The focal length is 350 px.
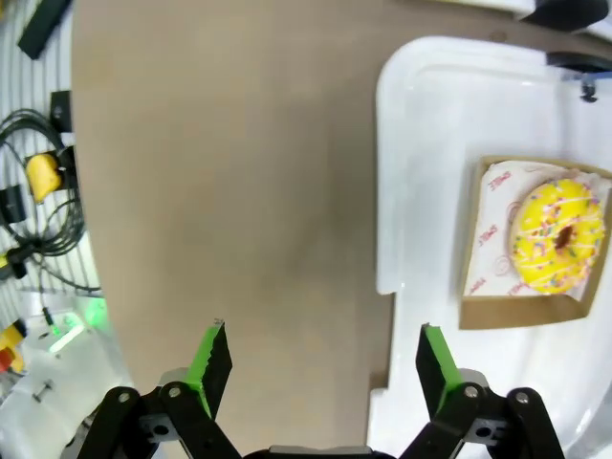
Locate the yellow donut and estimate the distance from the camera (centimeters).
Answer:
(557, 236), 21.4 centimeters

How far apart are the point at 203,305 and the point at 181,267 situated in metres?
0.039

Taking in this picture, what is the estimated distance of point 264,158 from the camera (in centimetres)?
24.8

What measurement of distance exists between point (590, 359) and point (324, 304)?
1.062 ft

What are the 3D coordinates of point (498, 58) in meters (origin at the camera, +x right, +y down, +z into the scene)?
(0.131, -0.123, 0.187)

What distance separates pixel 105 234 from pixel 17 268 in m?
0.337

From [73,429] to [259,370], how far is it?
33.2 centimetres

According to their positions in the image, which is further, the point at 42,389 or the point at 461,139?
the point at 42,389

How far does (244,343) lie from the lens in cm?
30.3

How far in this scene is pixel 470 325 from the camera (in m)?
0.245

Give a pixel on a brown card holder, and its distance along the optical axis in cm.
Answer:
(497, 310), 25.5 cm

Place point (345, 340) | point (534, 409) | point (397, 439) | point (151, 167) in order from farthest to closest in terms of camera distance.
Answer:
point (397, 439) → point (345, 340) → point (151, 167) → point (534, 409)

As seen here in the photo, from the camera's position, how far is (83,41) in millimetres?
222

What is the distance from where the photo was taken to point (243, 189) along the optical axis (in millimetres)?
257

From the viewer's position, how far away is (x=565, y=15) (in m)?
0.148

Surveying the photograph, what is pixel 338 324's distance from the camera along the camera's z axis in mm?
290

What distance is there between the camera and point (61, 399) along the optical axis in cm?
35.7

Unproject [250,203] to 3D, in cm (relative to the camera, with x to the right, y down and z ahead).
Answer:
(-4.3, -2.7, 26.0)

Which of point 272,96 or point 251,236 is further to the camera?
point 251,236
